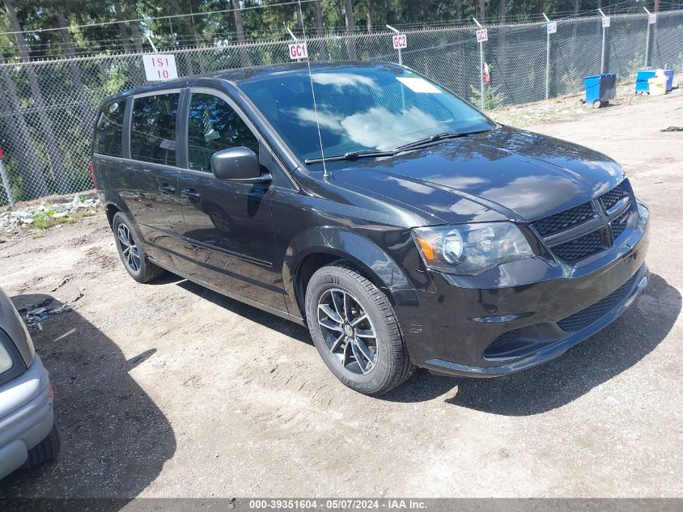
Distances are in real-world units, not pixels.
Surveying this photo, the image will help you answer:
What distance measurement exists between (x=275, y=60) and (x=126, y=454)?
17.4 m

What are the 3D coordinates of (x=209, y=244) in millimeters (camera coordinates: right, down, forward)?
(-973, -84, 4067)

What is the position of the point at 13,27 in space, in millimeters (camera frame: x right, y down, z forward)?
(-10695, -7464, 17930)

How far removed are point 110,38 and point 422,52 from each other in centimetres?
1455

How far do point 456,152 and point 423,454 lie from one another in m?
1.78

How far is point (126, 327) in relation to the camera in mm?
4720

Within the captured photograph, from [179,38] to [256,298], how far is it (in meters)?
26.6

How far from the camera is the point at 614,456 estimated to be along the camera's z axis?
2497 millimetres

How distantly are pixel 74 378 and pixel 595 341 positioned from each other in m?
3.55

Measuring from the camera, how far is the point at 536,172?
3.03 metres

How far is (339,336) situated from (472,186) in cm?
117

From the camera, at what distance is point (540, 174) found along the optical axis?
3.01 meters

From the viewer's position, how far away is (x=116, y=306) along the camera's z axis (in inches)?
205

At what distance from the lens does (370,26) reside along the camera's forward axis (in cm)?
3216

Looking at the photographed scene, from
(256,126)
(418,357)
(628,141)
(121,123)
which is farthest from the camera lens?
(628,141)

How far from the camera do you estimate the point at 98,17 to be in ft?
70.9

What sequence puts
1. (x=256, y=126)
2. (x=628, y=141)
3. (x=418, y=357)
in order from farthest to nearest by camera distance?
(x=628, y=141) > (x=256, y=126) > (x=418, y=357)

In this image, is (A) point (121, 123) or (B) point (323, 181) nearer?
(B) point (323, 181)

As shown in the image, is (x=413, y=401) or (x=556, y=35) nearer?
(x=413, y=401)

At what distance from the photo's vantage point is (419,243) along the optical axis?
8.73 ft

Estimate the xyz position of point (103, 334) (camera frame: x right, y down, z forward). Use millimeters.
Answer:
(-2013, 665, 4662)

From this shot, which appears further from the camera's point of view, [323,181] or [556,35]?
[556,35]

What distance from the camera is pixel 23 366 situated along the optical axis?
265 cm
